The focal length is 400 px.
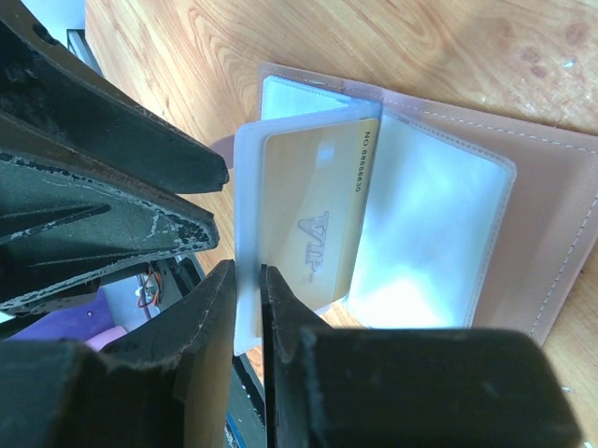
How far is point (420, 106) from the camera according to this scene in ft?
0.47

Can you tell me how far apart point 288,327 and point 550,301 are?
0.288 ft

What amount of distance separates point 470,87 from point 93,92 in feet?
0.41

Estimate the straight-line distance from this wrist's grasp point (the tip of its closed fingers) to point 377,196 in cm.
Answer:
6.2

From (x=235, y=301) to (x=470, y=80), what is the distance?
0.353 feet

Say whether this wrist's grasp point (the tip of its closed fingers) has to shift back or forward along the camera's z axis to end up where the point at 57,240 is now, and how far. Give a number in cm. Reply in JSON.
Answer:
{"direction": "back", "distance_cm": 2.6}

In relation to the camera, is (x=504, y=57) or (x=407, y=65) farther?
(x=407, y=65)

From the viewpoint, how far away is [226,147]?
235mm

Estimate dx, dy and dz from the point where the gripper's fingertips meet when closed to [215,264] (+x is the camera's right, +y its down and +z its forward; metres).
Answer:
(-0.048, 0.015, 0.170)

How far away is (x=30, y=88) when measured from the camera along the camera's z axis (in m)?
0.13

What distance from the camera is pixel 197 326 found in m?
0.09

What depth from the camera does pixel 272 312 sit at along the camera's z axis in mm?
96

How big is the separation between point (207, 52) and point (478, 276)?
0.20m

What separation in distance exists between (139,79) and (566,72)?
33.0 cm

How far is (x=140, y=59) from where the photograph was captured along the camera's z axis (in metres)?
0.34

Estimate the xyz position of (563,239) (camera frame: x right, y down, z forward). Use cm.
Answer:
(7.4, 0.4, 12.0)

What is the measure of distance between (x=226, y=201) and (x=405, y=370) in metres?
0.25

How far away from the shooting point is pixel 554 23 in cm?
11.2

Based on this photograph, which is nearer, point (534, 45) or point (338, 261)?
point (534, 45)

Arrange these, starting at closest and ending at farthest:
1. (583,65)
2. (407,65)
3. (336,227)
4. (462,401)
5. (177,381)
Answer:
1. (462,401)
2. (177,381)
3. (583,65)
4. (407,65)
5. (336,227)

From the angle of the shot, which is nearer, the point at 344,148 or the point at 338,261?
the point at 344,148

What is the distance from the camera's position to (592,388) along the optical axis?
128mm

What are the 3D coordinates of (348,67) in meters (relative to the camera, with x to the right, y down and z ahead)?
(0.020, -0.065, 0.167)

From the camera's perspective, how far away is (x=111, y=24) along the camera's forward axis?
1.214 ft

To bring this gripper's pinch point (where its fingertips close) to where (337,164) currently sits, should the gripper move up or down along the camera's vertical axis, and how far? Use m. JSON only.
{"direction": "up", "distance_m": 0.039}

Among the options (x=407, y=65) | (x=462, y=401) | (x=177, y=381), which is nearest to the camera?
(x=462, y=401)

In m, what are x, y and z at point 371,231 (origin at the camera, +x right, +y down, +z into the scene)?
(0.030, 0.003, 0.175)
